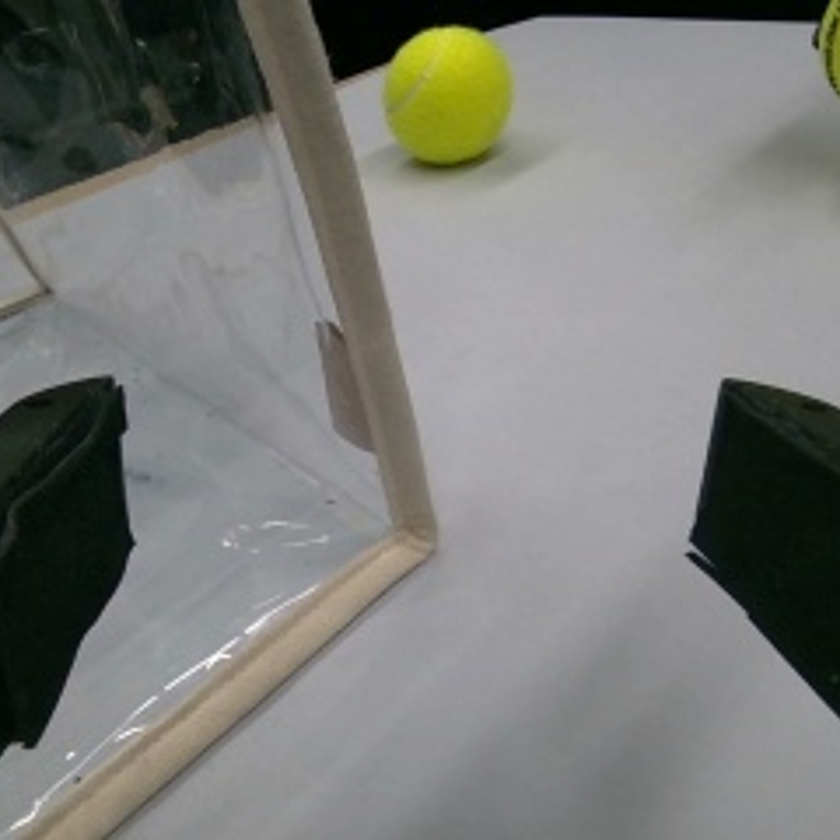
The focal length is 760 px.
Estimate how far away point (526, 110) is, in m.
0.475
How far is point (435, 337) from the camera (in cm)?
27.9
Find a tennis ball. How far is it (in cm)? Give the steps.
Position in the image: (446, 96)
Edge pixels: (386, 96), (509, 96)
Span in the image = 509 - 386 = 123 px
Physical span: about 6.2 cm
Depth = focal length * physical span / span in the image = 760 * 6.2 / 123 = 38.3 cm
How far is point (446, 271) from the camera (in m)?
0.319
